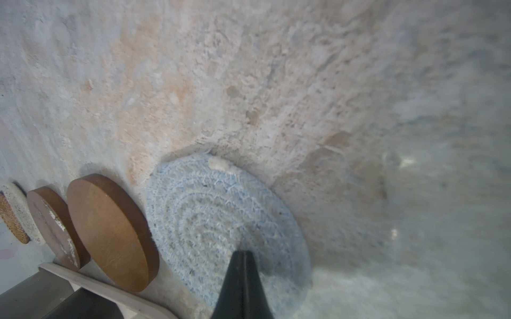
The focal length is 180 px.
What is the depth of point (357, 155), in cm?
6.4
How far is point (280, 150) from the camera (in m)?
0.076
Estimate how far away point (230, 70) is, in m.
0.075
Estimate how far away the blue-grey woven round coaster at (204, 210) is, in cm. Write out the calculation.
Actual size ~ 10.5 cm
Opposite edges: (153, 170), (301, 304)
Size in pixels = sqrt((301 - 153)**2 + (304 - 170)**2) = 200 px
Distance from the camera = focal length * actual size / size in pixels = 180 * 10.5 / 200 = 9.4 cm
